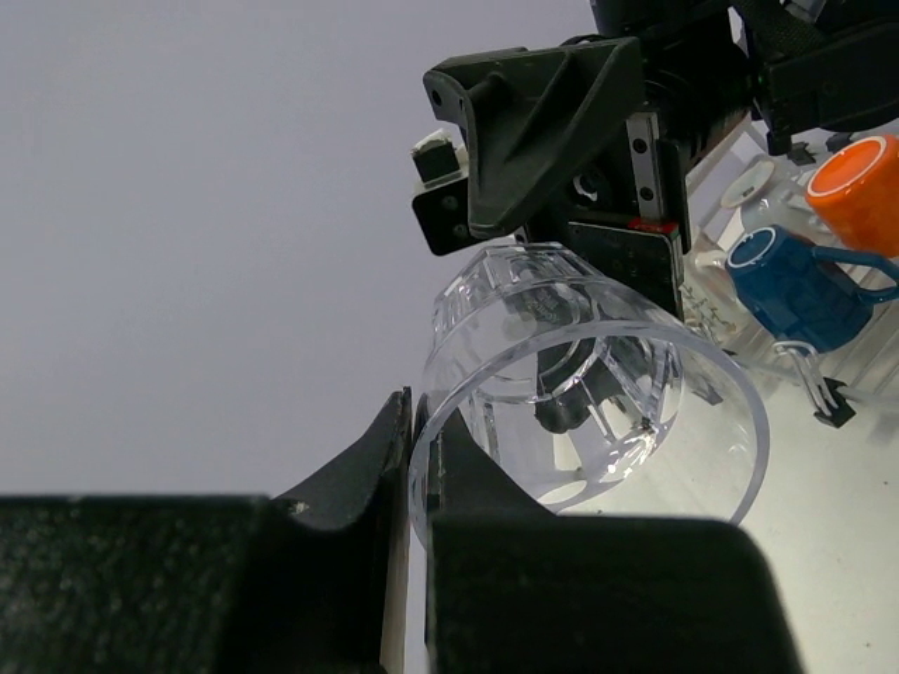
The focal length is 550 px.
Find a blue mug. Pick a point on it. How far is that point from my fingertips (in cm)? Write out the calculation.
Where the fingertips would meet: at (425, 406), depth ≈ 14.9 cm
Blue mug: at (791, 284), depth ≈ 47.0 cm
Ahead = object depth − fingertip depth = 47.0 − 14.9 = 32.1 cm
Right of the fingertips ≈ 30.3 cm
Down from the fingertips ≈ -6.6 cm
Total distance = √(ahead² + right² + down²) = √(32.1² + 30.3² + (-6.6)²) = 44.6 cm
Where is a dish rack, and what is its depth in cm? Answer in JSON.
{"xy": [832, 396], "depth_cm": 43.4}
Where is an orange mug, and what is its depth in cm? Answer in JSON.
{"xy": [853, 190], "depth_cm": 47.9}
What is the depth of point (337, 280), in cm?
68.0
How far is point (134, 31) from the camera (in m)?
0.600
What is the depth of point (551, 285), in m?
0.139
